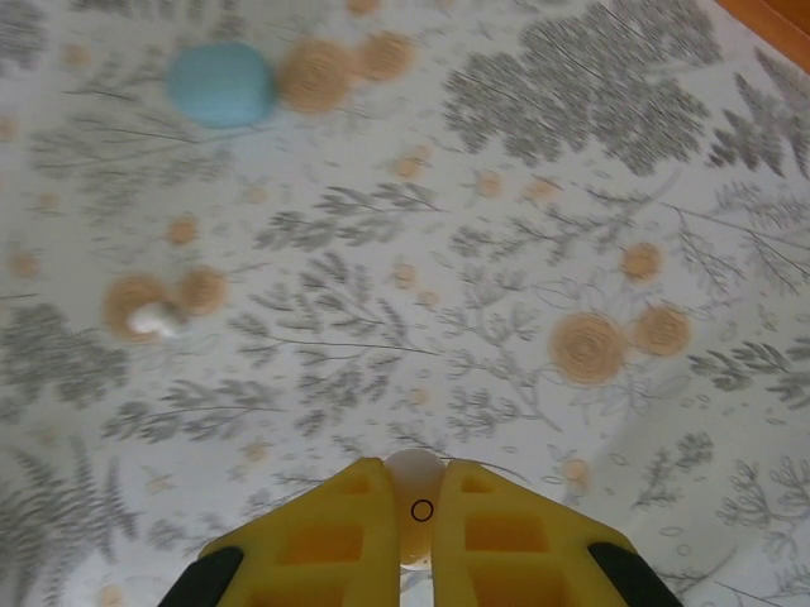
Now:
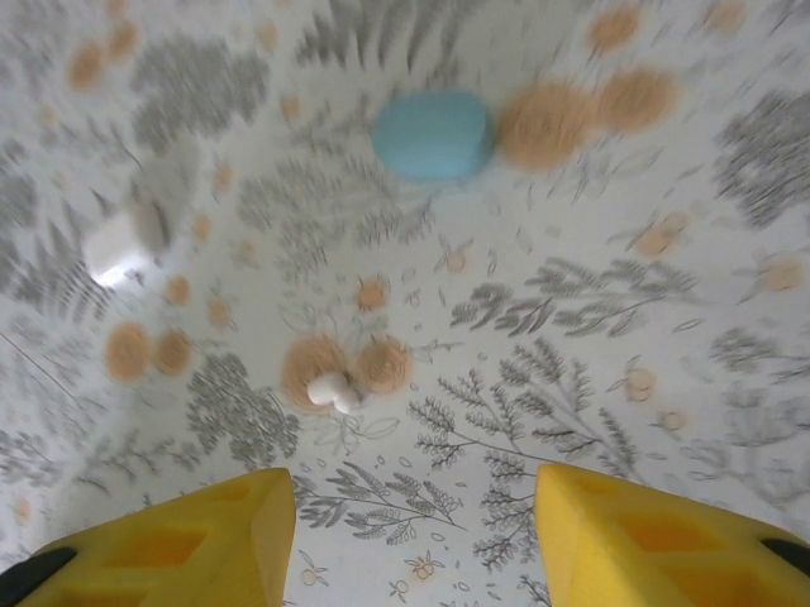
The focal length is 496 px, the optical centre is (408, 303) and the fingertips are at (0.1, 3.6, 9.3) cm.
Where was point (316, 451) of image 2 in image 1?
[147, 376]
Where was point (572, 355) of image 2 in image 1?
[354, 261]
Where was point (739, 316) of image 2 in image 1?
[466, 217]
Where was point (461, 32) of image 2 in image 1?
out of view
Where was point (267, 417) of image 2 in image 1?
[92, 356]
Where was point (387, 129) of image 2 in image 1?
[179, 79]
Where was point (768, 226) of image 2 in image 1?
[480, 151]
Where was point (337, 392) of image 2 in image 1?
[159, 321]
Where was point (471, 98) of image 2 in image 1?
[251, 52]
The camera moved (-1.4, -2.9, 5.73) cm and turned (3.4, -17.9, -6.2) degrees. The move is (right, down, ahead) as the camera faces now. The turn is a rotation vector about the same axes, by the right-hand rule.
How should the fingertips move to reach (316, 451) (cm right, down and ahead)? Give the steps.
Same point in image 1: (147, 376)
Lens distortion: small
Without the rotation = (147, 376) rotated by (-3.4, 17.9, 6.2) degrees = (313, 379)
Shift in y = 379 − 451 = -72 px
Pixels from centre = 379 − 303 = 76 px
Depth = (focal length × move down − pixels from centre × move ahead) / shift = (496 × (-2.9) − 76 × 5.73) / (-72) = (-1438.4 − 435.48) / (-72) = -1873.88 / (-72) = 26.0 cm
Right of the camera = (x − centre x) × depth / focal length = (316 − 408) × 26.0 / 496 = -4.8 cm
Down from the camera = (y − centre y) × depth / focal length = (451 − 303) × 26.0 / 496 = 7.8 cm
Offset = (right, down, depth) − fingertips = (-4.8, 7.8, 26.0) − (0.1, 3.6, 9.3) = (-4.9, 4.2, 16.7) cm
Would closing now pinch that exact spot? no
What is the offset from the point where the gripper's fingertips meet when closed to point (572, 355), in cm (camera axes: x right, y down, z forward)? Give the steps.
Same point in image 1: (354, 261)
Lens distortion: small
Without the rotation = (354, 261) rotated by (-3.4, 17.9, 6.2) degrees = (514, 293)
Shift in y = 293 − 355 = -62 px
Pixels from centre = 293 − 303 = -10 px
Depth = (focal length × move down − pixels from centre × move ahead) / shift = (496 × (-2.9) − (-10) × 5.73) / (-62) = (-1438.4 − (-57.3)) / (-62) = -1381.1 / (-62) = 22.3 cm
Right of the camera = (x − centre x) × depth / focal length = (572 − 408) × 22.3 / 496 = 7.4 cm
Down from the camera = (y − centre y) × depth / focal length = (355 − 303) × 22.3 / 496 = 2.3 cm
Offset = (right, down, depth) − fingertips = (7.4, 2.3, 22.3) − (0.1, 3.6, 9.3) = (7.3, -1.3, 13.0) cm
Would closing now pinch that exact spot? no
